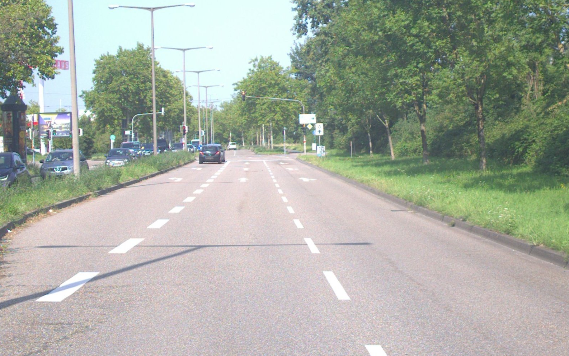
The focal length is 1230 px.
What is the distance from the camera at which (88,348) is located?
9.52 m

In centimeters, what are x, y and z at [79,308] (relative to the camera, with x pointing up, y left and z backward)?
(-125, 199, -1194)

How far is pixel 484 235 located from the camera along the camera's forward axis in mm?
22057

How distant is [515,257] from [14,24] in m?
41.1

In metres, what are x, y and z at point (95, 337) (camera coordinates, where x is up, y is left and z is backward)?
(-1.29, 1.54, -10.06)

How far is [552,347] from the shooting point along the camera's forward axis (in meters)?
9.62

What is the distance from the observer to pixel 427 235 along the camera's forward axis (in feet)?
72.7

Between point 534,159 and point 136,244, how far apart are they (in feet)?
102

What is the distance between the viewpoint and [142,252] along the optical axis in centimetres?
1840

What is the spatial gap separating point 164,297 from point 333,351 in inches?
152

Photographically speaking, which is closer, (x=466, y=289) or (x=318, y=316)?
(x=318, y=316)

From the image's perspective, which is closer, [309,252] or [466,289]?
[466,289]

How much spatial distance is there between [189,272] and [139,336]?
17.5 ft

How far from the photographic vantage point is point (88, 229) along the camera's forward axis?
77.4 feet

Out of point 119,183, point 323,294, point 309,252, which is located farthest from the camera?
point 119,183

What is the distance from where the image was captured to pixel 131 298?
502 inches

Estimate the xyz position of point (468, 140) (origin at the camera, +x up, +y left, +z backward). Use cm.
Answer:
(193, -969, -6465)

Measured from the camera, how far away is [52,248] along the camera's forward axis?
1906 cm

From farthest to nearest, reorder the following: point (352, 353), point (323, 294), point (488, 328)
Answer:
point (323, 294) → point (488, 328) → point (352, 353)

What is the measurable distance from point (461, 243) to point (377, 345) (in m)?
10.5

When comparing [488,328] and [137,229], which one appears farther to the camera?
[137,229]

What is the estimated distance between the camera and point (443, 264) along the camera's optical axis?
16.7 meters

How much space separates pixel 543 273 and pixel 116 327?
21.6ft
